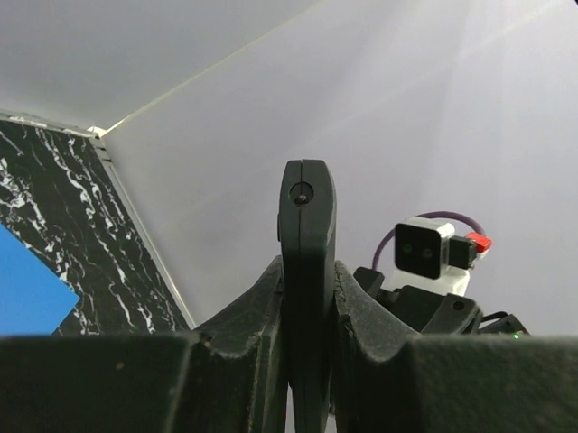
I want the one farther from the camera, the spot at pixel (29,315) or the spot at pixel (192,277).
Answer:
The spot at pixel (192,277) is deeper.
How far does the spot at pixel (539,248) sit from the spot at pixel (29,315)?
Answer:
832 millimetres
How far does the camera sit from the spot at pixel (459,159)?
Answer:
Maybe 741 millimetres.
Give the 3D distance separating the spot at pixel (517,265) and the spot at pixel (335,93).
Answer:
I'd say 496 millimetres.
Guess how far the spot at pixel (104,239) is from the lens.
Answer:
Roughly 718 millimetres from the viewpoint.
How much distance lies between the spot at pixel (459,159) and the spot at pixel (192,277), point to point?
Answer:
I'd say 619 millimetres.
How far back from the lens is the spot at pixel (335,93)?
Answer:
794 millimetres or so.
What distance separates the spot at pixel (517,265) from the camera?
Answer:
The spot at pixel (517,265) sits about 724 millimetres away.
